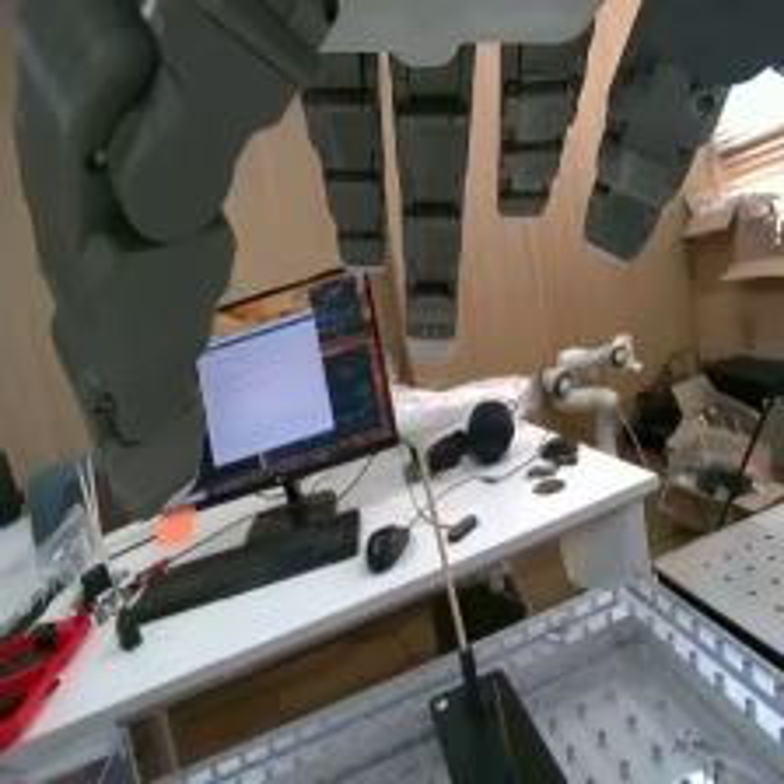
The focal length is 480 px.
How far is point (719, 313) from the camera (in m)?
2.865
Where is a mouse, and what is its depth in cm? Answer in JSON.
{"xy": [386, 547], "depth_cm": 78.9}
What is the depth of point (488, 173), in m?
2.771
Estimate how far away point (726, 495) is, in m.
1.843
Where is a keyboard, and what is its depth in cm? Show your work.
Pixel: (260, 561)
Opposite edges: (139, 600), (359, 531)
Span in the image = √((359 − 139)² + (600 − 531)²) = 231 px
Real span ≈ 42.9 cm
Distance from the camera = focal length × real span / span in the image = 480 × 42.9 / 231 = 89.1 cm
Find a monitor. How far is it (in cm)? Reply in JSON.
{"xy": [292, 379], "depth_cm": 105.6}
